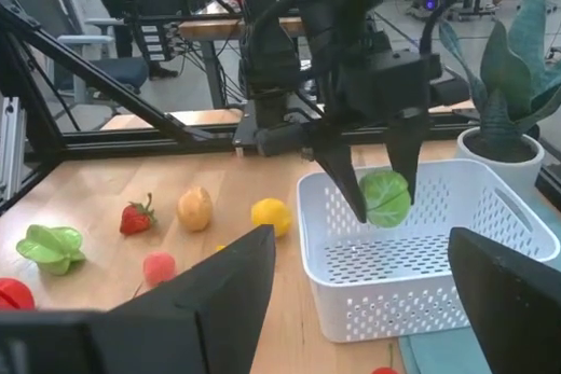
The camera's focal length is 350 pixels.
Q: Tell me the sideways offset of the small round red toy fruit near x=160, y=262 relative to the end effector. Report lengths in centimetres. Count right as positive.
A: -18.0
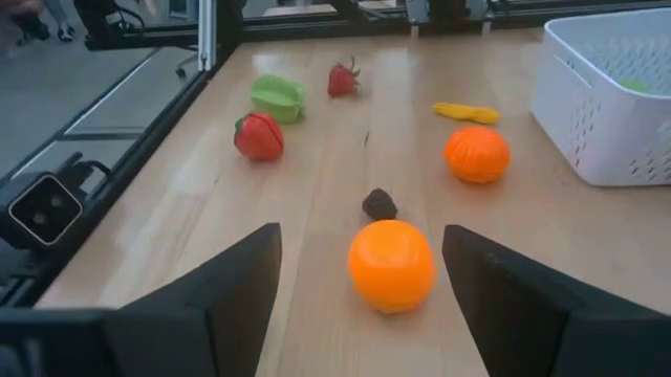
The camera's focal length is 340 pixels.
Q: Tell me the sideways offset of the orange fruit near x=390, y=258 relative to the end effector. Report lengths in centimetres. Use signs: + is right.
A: 2.0
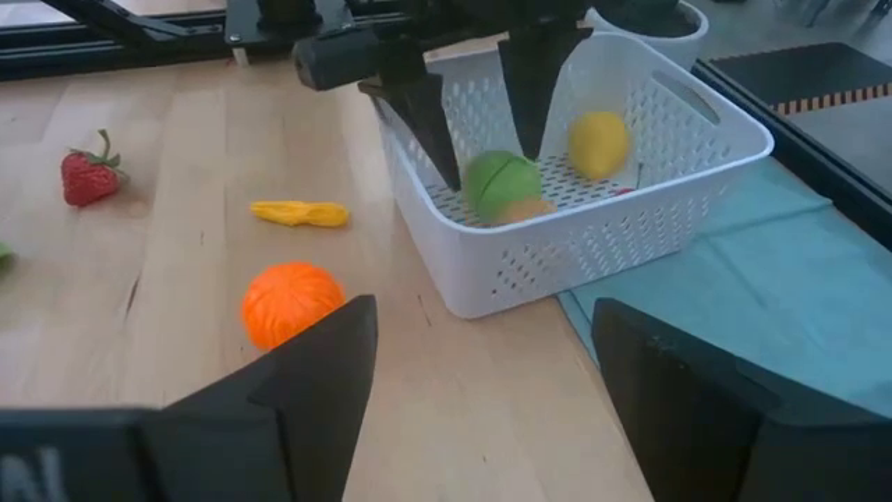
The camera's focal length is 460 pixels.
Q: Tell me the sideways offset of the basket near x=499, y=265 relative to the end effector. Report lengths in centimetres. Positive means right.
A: 1.6
